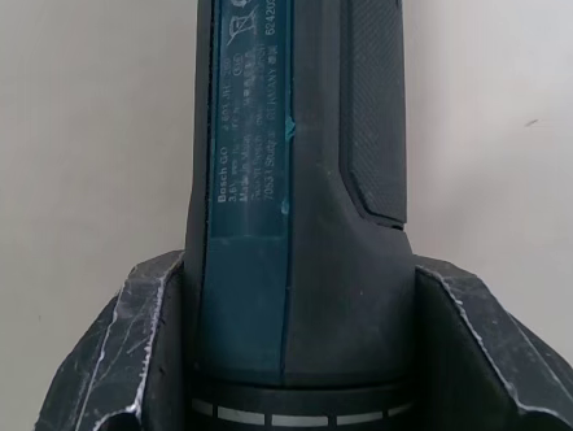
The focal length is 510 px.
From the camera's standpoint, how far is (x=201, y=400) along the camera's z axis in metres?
0.07

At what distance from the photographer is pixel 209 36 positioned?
7.9 centimetres

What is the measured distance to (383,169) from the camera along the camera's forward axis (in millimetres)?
78

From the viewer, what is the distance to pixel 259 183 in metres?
0.07

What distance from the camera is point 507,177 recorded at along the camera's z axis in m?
0.11

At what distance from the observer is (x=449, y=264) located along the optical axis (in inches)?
3.33

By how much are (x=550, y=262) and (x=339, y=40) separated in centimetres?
6.4

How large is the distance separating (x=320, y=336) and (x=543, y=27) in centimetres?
8.9

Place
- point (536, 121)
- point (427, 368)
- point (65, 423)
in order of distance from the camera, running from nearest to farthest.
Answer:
point (65, 423) → point (427, 368) → point (536, 121)

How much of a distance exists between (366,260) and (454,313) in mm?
14

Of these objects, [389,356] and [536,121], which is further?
[536,121]

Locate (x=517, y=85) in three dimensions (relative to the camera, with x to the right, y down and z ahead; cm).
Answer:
(5.0, -2.8, 11.2)

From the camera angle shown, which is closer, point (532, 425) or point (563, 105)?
point (532, 425)

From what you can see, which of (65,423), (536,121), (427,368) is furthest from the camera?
(536,121)

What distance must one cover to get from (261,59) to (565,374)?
0.06 meters

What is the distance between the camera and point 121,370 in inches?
2.38

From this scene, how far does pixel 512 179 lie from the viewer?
0.353ft

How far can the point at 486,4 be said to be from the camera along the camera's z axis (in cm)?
11.5

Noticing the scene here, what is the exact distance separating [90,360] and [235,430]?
23 millimetres

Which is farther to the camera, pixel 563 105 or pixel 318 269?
pixel 563 105

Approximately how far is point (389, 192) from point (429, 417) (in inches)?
1.35

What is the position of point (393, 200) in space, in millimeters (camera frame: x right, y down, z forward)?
(16, -2, 79)

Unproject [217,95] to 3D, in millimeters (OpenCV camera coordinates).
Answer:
(-11, -18, 77)
